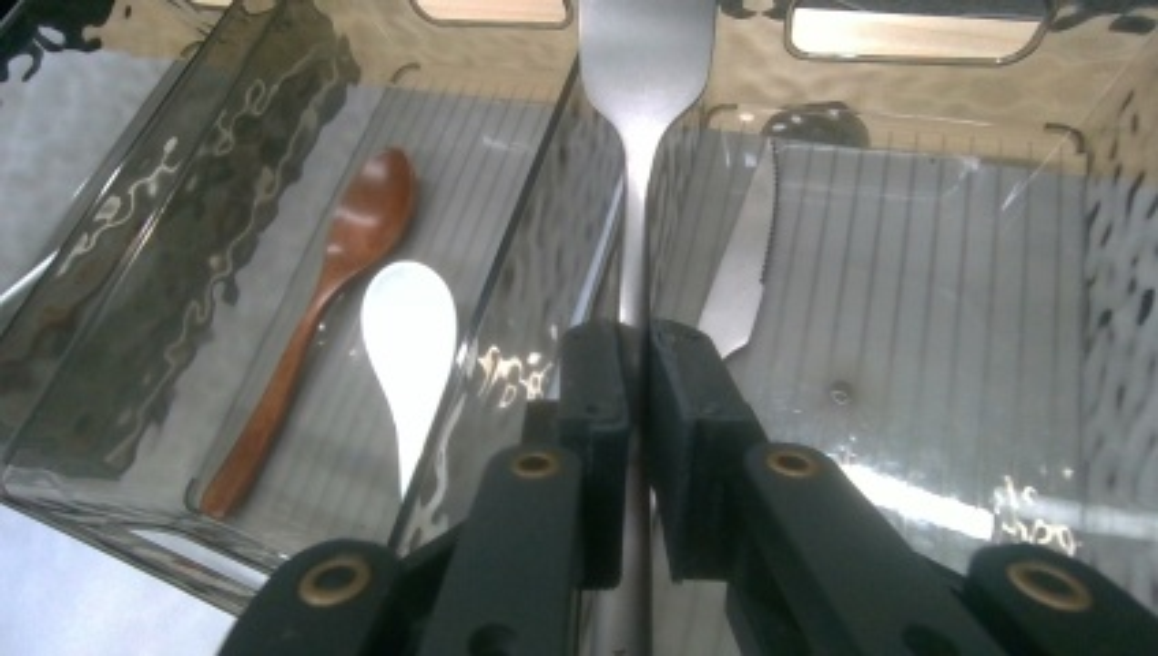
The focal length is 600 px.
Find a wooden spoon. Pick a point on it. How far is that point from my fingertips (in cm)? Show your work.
Where the fingertips would meet: at (625, 363), depth ≈ 11.2 cm
Wooden spoon: at (372, 214), depth ≈ 27.1 cm
Ahead = object depth - fingertip depth = 27.1 - 11.2 = 15.9 cm
Right of the fingertips ≈ -10.3 cm
Down from the fingertips ≈ -5.9 cm
Straight-line distance = sqrt(ahead^2 + right^2 + down^2) = sqrt(15.9^2 + (-10.3)^2 + (-5.9)^2) = 19.8 cm
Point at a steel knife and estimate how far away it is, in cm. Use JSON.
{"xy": [730, 312], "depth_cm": 23.6}
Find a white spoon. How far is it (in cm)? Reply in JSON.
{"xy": [408, 302], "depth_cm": 25.0}
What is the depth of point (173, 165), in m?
0.26
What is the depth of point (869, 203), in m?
0.24
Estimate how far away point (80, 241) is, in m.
0.24
